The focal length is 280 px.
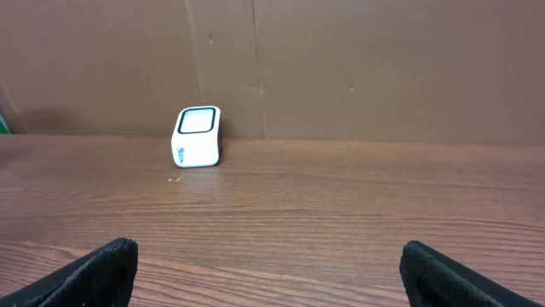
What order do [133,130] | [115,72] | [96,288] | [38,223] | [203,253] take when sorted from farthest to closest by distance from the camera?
[133,130] → [115,72] → [38,223] → [203,253] → [96,288]

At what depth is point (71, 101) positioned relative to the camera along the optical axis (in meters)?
0.748

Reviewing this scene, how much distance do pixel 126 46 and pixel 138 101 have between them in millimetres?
132

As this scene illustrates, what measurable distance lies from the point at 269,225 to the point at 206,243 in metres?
0.086

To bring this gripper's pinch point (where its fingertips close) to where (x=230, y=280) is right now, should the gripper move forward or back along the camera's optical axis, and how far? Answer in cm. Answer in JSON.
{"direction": "forward", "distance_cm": 20.8}

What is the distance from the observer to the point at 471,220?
14.14 inches

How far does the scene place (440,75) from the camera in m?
0.518

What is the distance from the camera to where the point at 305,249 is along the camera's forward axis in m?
0.335

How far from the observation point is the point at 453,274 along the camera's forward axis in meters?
0.069

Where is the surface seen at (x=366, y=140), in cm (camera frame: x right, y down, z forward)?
(21.3, -2.7, 60.7)

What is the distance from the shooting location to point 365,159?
530 millimetres

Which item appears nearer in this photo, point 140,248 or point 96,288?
point 96,288

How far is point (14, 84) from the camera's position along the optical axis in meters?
0.766

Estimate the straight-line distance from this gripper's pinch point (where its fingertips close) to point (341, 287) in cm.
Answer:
22.9

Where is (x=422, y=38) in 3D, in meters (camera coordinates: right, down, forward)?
(0.278, -0.207, 0.498)

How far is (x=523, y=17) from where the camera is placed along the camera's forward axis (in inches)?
17.86

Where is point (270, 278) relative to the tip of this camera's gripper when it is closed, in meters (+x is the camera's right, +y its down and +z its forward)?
(0.001, 0.103, 0.207)

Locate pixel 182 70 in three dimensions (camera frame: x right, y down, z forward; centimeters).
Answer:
(-20.0, -18.8, 63.0)

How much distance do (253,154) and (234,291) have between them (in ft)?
1.057

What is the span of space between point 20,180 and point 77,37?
350 millimetres

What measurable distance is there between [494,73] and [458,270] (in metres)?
0.586

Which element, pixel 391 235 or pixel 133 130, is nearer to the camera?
pixel 391 235

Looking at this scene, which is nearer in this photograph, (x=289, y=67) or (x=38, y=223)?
(x=38, y=223)

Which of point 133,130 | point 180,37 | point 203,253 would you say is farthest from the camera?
point 133,130

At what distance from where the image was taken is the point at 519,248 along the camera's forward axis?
314mm

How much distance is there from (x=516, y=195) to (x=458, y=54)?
0.261 meters

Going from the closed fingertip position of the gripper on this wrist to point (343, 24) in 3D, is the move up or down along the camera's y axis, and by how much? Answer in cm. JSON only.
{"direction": "up", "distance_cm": 27.5}
